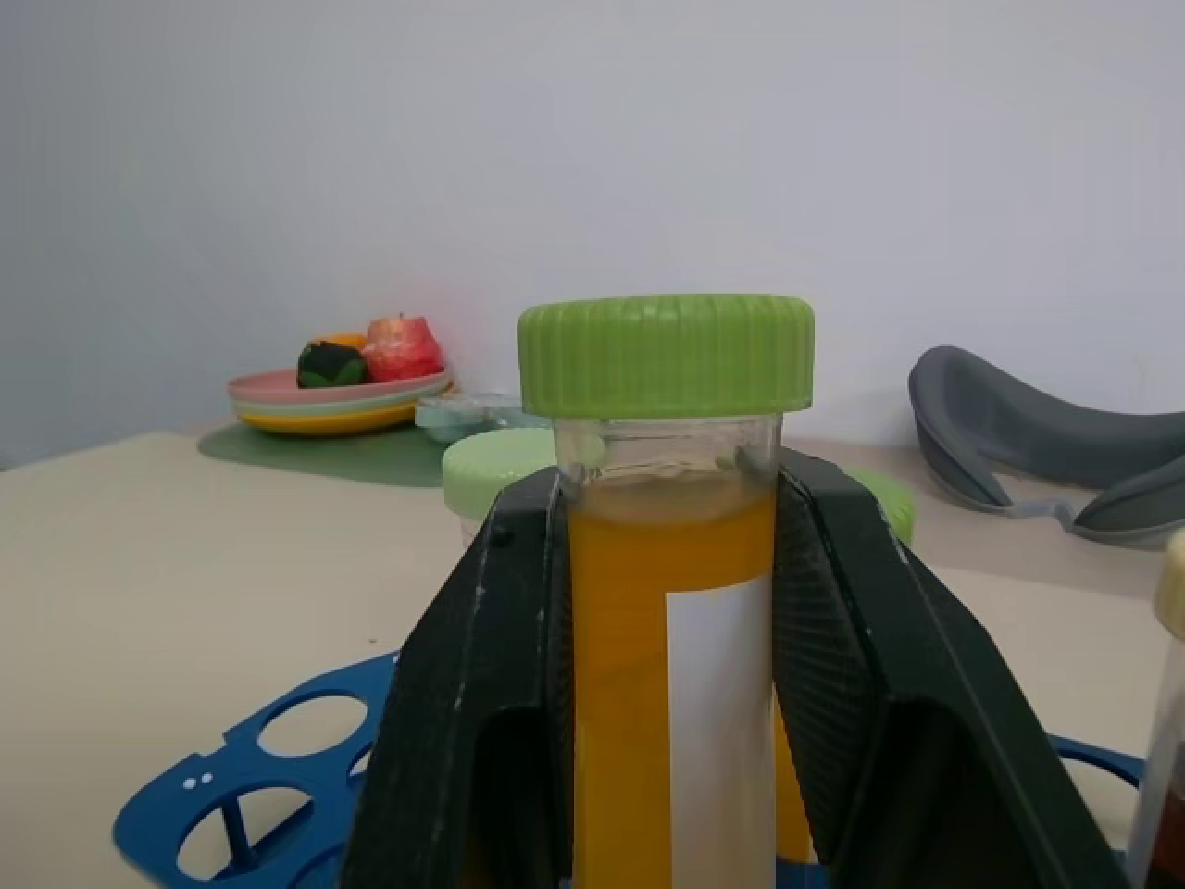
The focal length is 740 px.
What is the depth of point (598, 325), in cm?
7.2
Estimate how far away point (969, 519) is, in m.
0.410
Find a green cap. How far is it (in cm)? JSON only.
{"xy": [632, 356], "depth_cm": 7.1}
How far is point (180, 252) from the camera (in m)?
0.877
